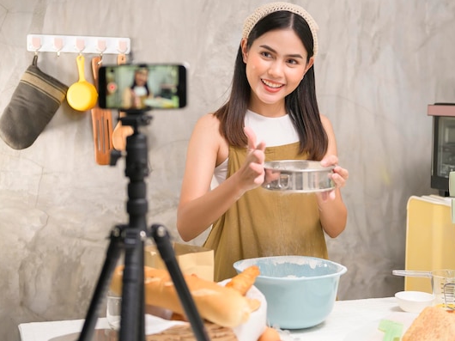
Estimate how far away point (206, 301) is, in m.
1.211
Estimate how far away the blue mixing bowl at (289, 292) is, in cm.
146.8
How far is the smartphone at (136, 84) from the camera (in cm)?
90.7
